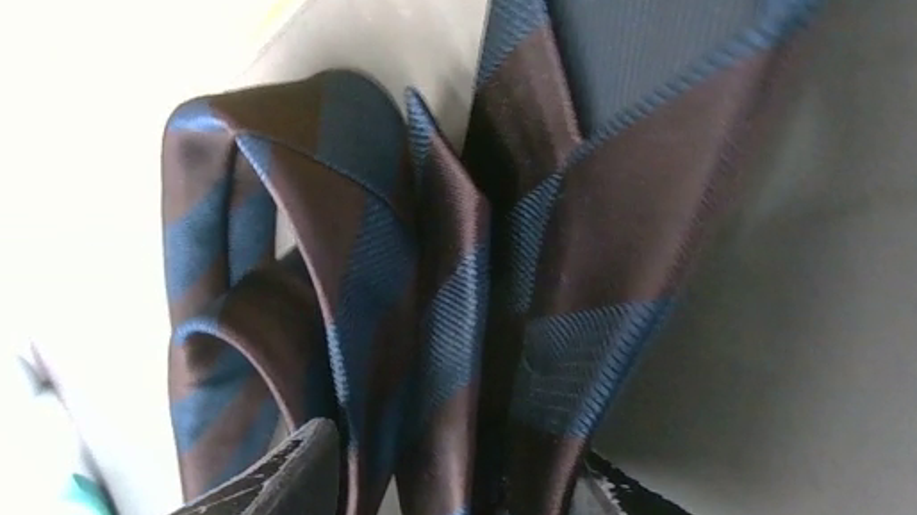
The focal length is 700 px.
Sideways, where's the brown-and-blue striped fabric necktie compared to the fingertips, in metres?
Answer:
For the brown-and-blue striped fabric necktie: 0.005 meters to the right.
